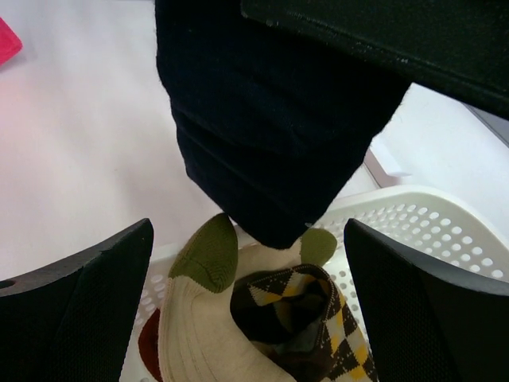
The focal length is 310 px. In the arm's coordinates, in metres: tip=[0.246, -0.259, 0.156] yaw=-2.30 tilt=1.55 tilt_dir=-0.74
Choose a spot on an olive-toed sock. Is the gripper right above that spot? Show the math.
Olive-toed sock: at (211, 259)
Spot straight below the gripper: (248, 230)
Gap right in the image ≈ -0.013 m
Gap up in the image ≈ 0.003 m
Image right, in the arm's axes = (cos(yaw), sin(yaw)) = (cos(-2.30), sin(-2.30)) = (-0.666, -0.746)
Image up, in the arm's axes = (-sin(yaw), cos(yaw)) = (0.746, -0.666)
Move = gap right * image right + gap up * image up = -0.013 * (-0.666, -0.746) + 0.003 * (0.746, -0.666) = (0.011, 0.008) m
Target = tip + move = (0.246, -0.259) + (0.011, 0.008) = (0.257, -0.251) m
Length of the move = sqrt(0.011^2 + 0.008^2) = 0.014 m
Lined up (within 0.02 m)? 0.014 < 0.02, so yes
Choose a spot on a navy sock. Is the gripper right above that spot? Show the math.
Navy sock: at (270, 119)
Spot straight below the gripper: (248, 230)
Gap right in the image ≈ -0.009 m, after correcting for the viewing angle (in raw pixels, the point is right of the landing spot)
Gap up in the image ≈ -0.001 m
Image right, in the arm's axes = (cos(yaw), sin(yaw)) = (cos(-2.30), sin(-2.30)) = (-0.666, -0.746)
Image up, in the arm's axes = (-sin(yaw), cos(yaw)) = (0.746, -0.666)
Move = gap right * image right + gap up * image up = -0.009 * (-0.666, -0.746) + (-0.001) * (0.746, -0.666) = (0.005, 0.007) m
Target = tip + move = (0.246, -0.259) + (0.005, 0.007) = (0.251, -0.252) m
Length of the move = sqrt(0.005^2 + 0.007^2) = 0.009 m
Lined up (within 0.02 m)? 0.009 < 0.02, so yes
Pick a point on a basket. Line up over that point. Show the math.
Basket: at (429, 214)
Spot straight below the gripper: (248, 230)
Gap right in the image ≈ 0.187 m
Gap up in the image ≈ 0.083 m
Image right, in the arm's axes = (cos(yaw), sin(yaw)) = (cos(-2.30), sin(-2.30)) = (-0.666, -0.746)
Image up, in the arm's axes = (-sin(yaw), cos(yaw)) = (0.746, -0.666)
Move = gap right * image right + gap up * image up = 0.187 * (-0.666, -0.746) + 0.083 * (0.746, -0.666) = (-0.063, -0.195) m
Target = tip + move = (0.246, -0.259) + (-0.063, -0.195) = (0.183, -0.454) m
Length of the move = sqrt((-0.063)^2 + (-0.195)^2) = 0.205 m
Lined up before moving (within 0.02 m)? 0.205 >= 0.02, so no
